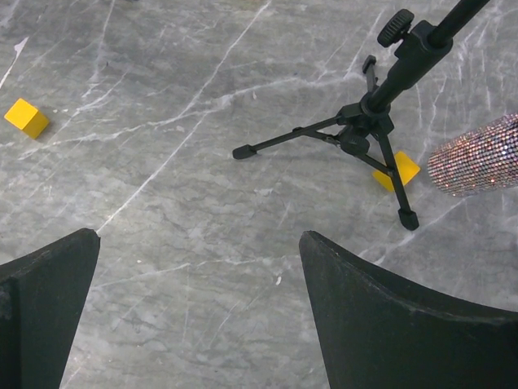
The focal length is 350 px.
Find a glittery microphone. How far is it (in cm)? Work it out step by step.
Location: (494, 158)
Edges: (484, 126), (510, 186)
Size in pixels = √((510 - 484)² + (186 - 126)²) = 65 px
Physical size ≈ 3.5 cm
Distance from the camera = focal length × physical size / size in pixels = 350 × 3.5 / 65 = 18.8 cm
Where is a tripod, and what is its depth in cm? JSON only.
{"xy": [362, 116], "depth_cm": 27.1}
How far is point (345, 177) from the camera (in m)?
0.346
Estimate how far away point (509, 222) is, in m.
0.334
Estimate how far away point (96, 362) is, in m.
0.307
